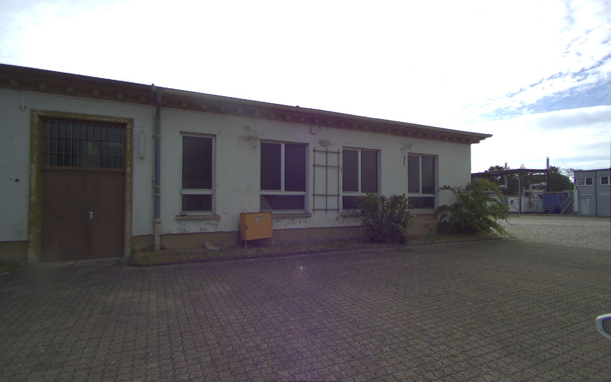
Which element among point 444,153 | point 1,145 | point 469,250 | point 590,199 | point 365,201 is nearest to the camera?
point 1,145

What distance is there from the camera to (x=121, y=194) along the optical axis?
8039 millimetres

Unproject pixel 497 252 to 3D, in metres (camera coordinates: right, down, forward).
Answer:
(5.31, 1.58, 8.78)

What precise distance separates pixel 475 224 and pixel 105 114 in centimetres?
1233

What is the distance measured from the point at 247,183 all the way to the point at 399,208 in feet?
16.1

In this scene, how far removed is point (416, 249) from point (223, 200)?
5.74 metres

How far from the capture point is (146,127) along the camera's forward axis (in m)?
8.17

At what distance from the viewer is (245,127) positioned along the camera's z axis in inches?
368

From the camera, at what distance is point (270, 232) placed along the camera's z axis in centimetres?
915

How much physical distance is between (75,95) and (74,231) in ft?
10.3

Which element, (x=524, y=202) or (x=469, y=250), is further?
(x=524, y=202)

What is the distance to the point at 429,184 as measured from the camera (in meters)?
12.9

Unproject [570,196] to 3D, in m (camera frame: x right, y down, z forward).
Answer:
(36.10, 0.38, 43.06)

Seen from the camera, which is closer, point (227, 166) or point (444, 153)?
point (227, 166)

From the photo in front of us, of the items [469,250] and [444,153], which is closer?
[469,250]

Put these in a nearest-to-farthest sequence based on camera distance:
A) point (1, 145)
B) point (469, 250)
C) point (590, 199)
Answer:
1. point (1, 145)
2. point (469, 250)
3. point (590, 199)

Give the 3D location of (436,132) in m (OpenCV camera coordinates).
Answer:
(5.12, -2.34, 12.52)

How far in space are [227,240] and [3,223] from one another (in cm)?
495

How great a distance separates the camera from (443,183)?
42.2ft

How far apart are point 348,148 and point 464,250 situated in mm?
4797

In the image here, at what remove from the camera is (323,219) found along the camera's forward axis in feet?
34.4

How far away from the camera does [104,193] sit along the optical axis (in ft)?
25.7

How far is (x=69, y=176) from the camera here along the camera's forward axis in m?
7.55
